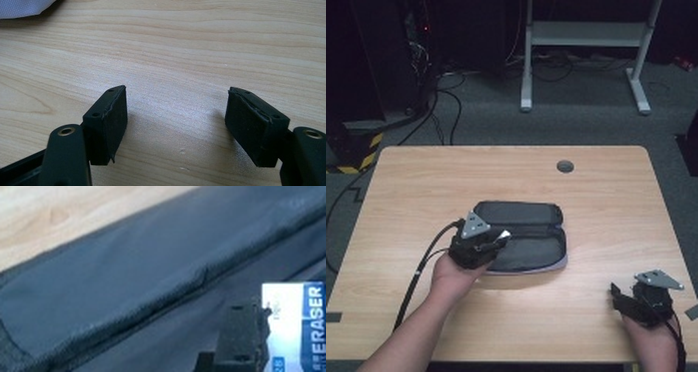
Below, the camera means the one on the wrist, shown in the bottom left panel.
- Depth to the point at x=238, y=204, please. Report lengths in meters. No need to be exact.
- 0.21 meters.
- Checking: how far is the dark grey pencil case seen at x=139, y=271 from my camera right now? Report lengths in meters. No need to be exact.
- 0.19 meters.
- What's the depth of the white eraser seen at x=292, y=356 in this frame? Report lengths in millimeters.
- 98 millimeters.
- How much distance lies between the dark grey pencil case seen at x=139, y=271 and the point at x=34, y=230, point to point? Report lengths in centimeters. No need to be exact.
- 11 centimeters.
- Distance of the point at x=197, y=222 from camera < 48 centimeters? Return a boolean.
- True
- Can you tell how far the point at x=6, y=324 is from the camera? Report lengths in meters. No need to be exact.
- 0.18 meters.
